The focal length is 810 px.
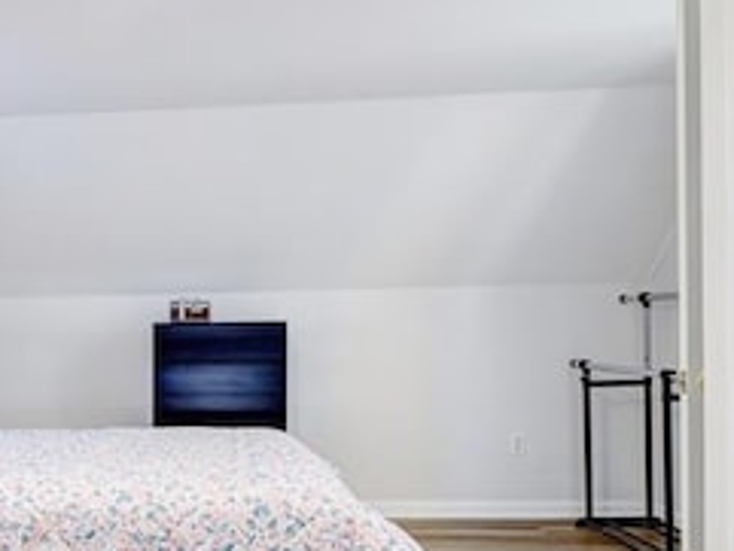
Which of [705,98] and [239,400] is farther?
[239,400]

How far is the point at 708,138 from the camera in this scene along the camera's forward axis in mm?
2417

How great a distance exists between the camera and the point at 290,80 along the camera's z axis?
4.11m

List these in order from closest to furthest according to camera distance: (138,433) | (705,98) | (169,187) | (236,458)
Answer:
1. (705,98)
2. (236,458)
3. (138,433)
4. (169,187)

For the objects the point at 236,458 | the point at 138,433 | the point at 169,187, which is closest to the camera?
the point at 236,458

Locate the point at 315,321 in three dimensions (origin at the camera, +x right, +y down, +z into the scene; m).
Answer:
(-0.37, 0.30, 5.38)

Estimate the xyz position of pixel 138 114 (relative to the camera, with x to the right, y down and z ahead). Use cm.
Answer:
(-127, -90, 445)

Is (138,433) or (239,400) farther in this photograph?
(239,400)

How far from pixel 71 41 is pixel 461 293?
3.08 meters

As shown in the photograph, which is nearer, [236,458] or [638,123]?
[236,458]

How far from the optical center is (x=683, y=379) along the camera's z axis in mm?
2507

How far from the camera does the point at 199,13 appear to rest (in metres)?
3.17

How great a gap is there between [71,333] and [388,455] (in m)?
2.21

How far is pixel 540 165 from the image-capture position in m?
5.03

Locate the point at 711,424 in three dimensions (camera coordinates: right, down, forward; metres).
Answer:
(0.83, 0.40, 2.36)

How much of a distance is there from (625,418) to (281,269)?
2323 millimetres

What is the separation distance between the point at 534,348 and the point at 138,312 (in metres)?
2.53

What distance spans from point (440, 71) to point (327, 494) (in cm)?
243

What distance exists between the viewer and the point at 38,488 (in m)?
2.28

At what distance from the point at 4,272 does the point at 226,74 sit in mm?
2142

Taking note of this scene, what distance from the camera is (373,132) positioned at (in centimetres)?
476

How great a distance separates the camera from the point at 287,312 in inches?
211

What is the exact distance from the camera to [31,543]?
2.14m
